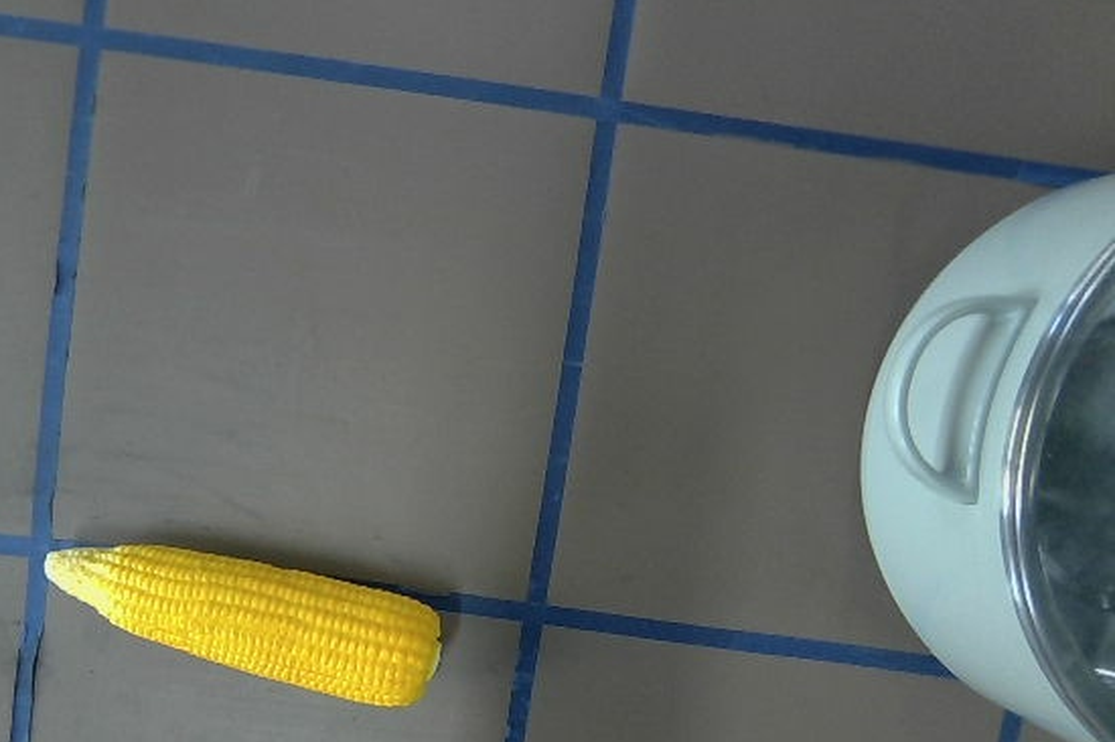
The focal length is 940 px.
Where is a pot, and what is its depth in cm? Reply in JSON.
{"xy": [990, 410], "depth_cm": 31.8}
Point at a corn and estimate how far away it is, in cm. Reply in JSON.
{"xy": [319, 633], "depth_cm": 41.0}
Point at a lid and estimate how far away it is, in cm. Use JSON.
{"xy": [1059, 511], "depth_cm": 40.8}
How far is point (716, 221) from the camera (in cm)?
43.7
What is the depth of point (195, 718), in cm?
46.2
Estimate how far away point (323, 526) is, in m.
0.45
